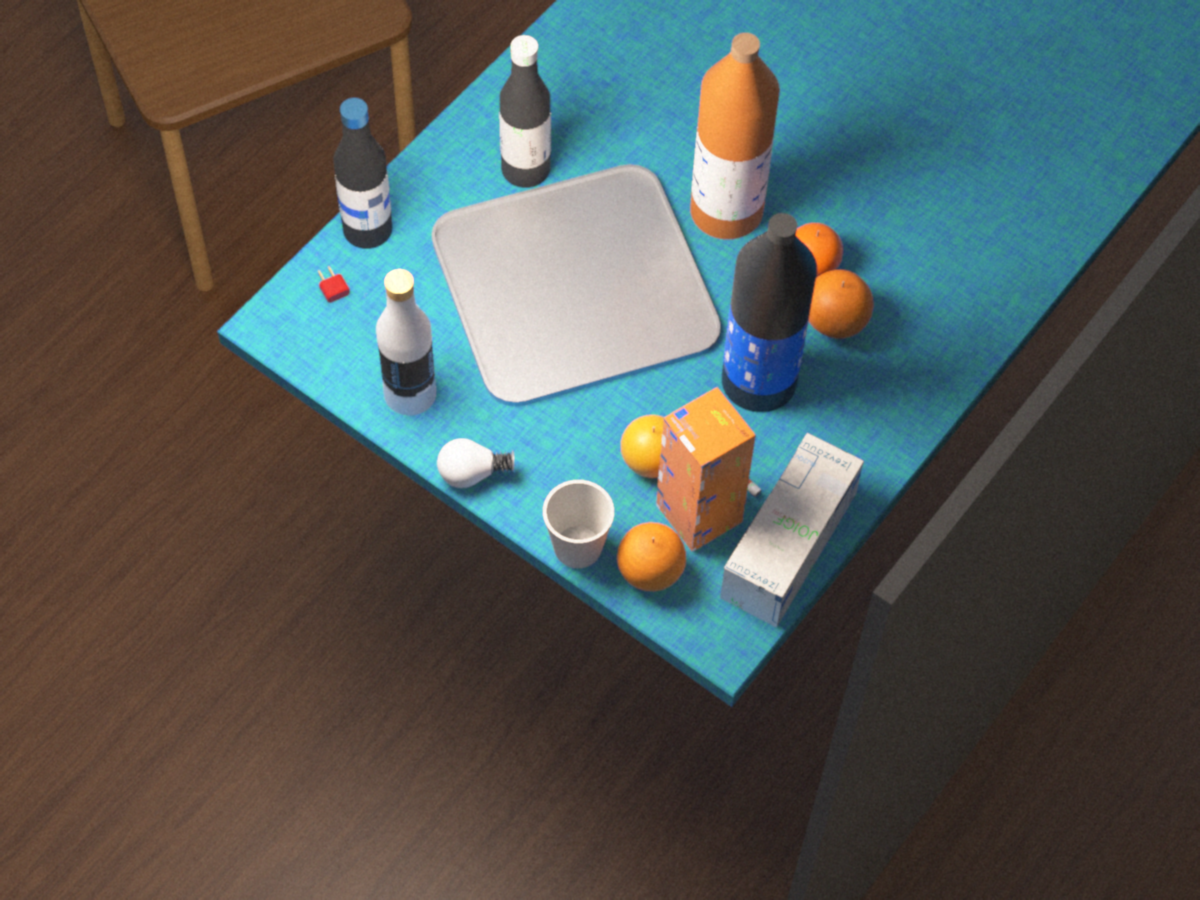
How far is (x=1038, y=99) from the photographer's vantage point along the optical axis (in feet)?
9.517

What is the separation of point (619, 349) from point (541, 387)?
0.104 meters

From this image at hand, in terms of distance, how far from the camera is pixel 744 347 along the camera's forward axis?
2.565 m

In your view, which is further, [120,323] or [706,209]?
[120,323]

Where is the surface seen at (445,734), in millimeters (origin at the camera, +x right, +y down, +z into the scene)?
(-230, 423, 3463)

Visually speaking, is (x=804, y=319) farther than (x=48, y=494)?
No

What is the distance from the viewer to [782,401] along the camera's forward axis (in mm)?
2663

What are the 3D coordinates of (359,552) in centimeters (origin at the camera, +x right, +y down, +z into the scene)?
(-37.3, 15.9, 360.9)

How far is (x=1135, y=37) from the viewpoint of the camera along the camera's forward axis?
9.688 ft

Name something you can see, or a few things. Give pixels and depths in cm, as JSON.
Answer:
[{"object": "bulb", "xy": [470, 463], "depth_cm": 257.3}, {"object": "bottle", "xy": [768, 317], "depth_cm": 249.6}]

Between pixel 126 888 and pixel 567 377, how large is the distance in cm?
116.0

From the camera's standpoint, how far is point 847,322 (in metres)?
2.669

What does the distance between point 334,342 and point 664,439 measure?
0.458 m

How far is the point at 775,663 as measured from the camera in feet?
11.585

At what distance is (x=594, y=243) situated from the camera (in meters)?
2.777

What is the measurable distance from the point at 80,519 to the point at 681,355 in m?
1.319

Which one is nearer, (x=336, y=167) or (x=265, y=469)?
(x=336, y=167)

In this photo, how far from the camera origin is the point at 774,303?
247.1 centimetres
